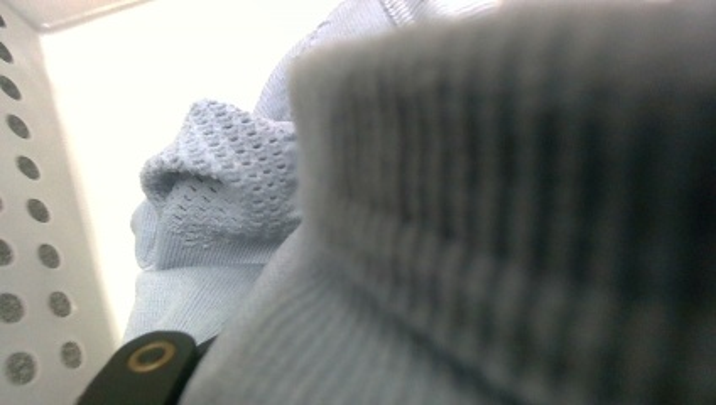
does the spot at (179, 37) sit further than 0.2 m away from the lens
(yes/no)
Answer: No
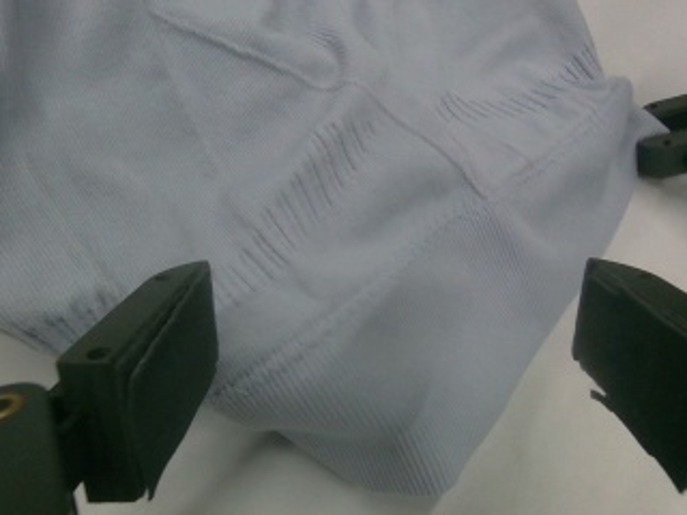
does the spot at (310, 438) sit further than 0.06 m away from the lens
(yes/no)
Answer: Yes
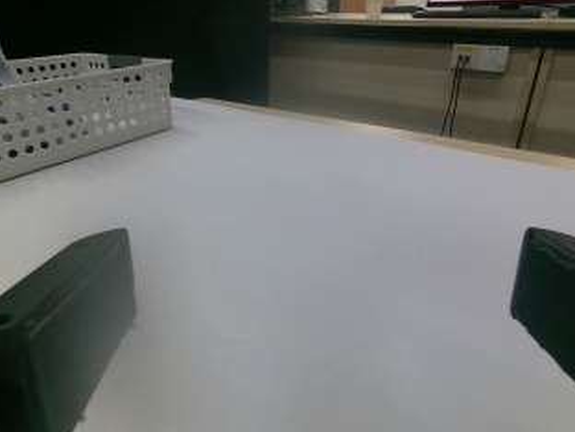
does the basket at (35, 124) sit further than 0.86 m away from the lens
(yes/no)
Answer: No
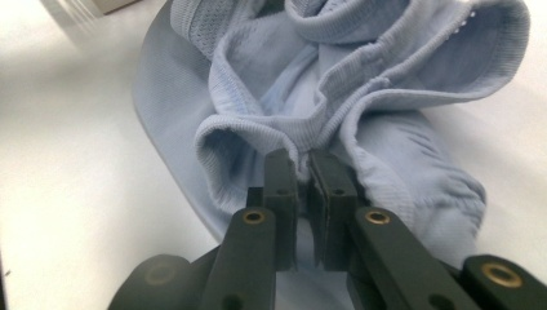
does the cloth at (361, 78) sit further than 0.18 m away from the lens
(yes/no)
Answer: No
